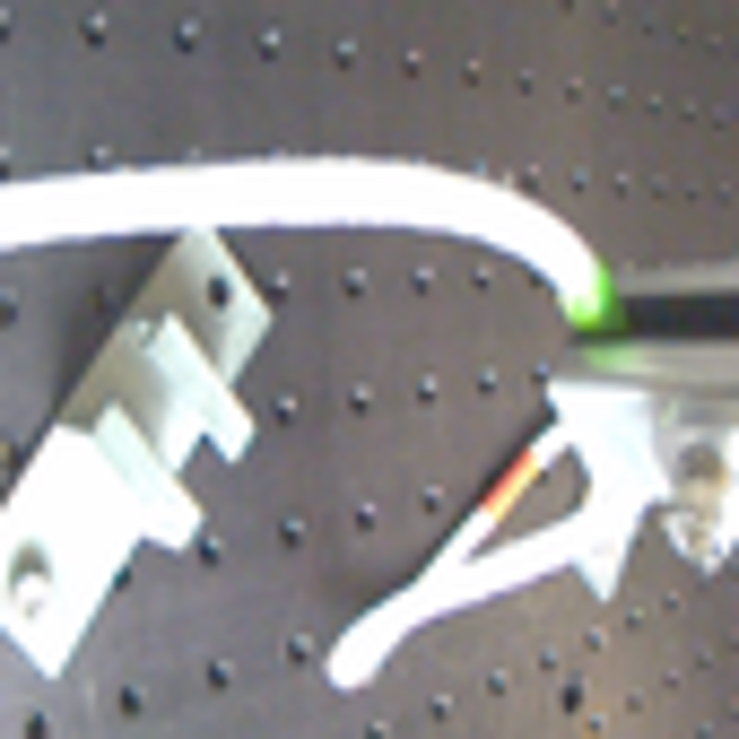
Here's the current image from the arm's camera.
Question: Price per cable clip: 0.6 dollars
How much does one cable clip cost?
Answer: One cable clip costs 0.6 dollars.

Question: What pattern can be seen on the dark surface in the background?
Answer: It is covered with rows of small, evenly spaced dark holes.

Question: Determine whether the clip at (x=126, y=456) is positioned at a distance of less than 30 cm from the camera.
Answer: Yes.

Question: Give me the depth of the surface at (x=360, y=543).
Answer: 25.6 cm.

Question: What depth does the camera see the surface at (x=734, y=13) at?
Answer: 38.0 cm.

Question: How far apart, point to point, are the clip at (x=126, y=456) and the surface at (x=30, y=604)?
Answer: 3.7 cm.

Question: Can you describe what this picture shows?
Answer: A pale bracket with two raised tabs, a thick white cable and a white looped piece with a red and orange mark are seen in front of a dark perforated panel.

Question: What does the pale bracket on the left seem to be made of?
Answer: It seems to be made of metal.

